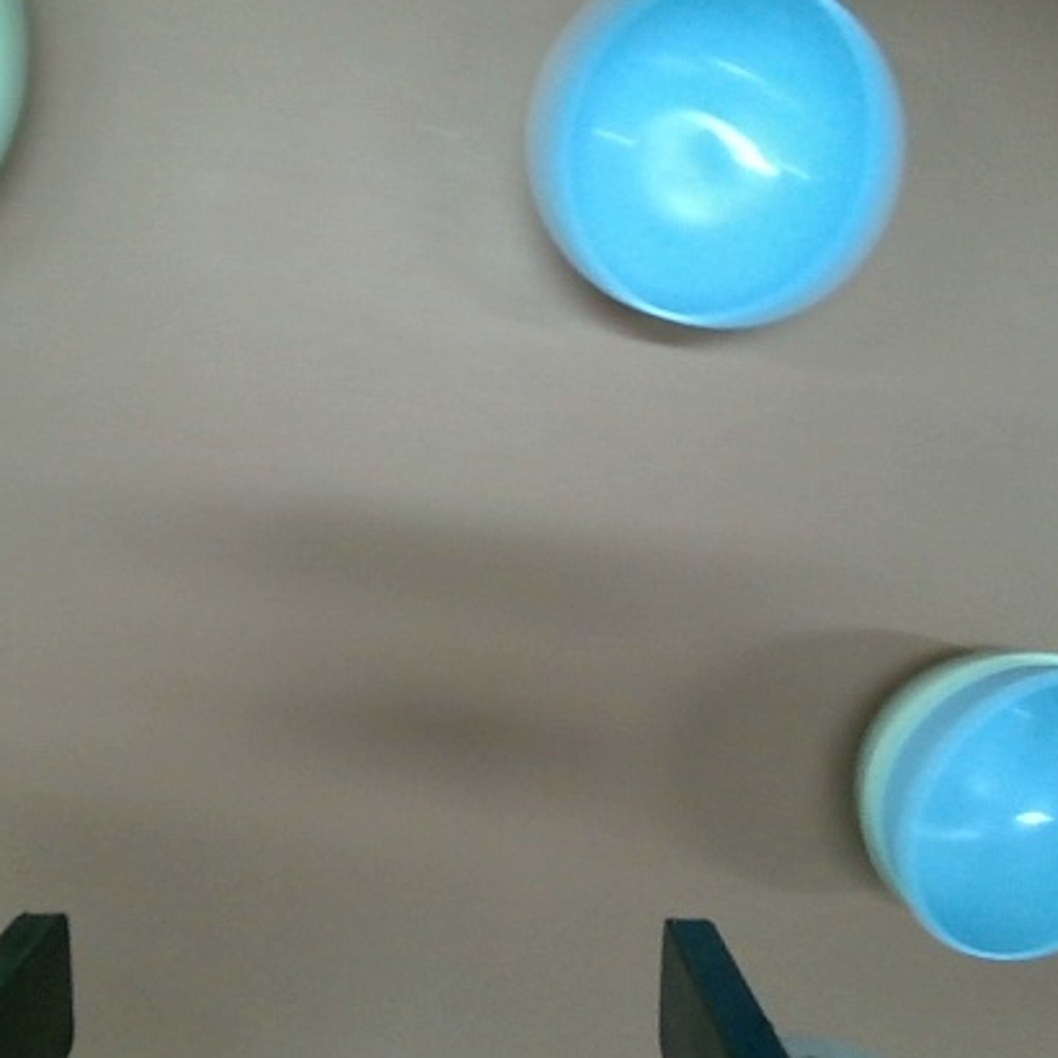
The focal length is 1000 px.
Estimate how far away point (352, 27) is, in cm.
43.5
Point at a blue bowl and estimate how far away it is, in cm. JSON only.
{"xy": [1025, 778], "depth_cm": 47.3}
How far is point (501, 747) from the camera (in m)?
0.494
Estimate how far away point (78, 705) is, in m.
0.493
